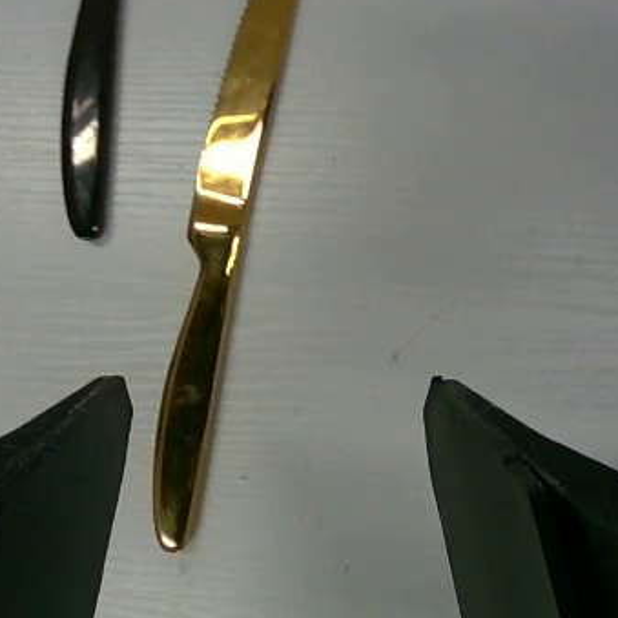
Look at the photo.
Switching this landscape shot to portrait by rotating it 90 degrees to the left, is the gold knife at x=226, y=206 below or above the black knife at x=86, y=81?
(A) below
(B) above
B
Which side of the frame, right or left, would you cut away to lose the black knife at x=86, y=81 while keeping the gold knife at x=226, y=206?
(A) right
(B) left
B
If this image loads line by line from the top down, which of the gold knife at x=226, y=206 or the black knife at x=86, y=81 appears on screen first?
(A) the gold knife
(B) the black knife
B
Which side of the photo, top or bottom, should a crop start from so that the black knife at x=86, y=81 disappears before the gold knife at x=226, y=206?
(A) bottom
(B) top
B
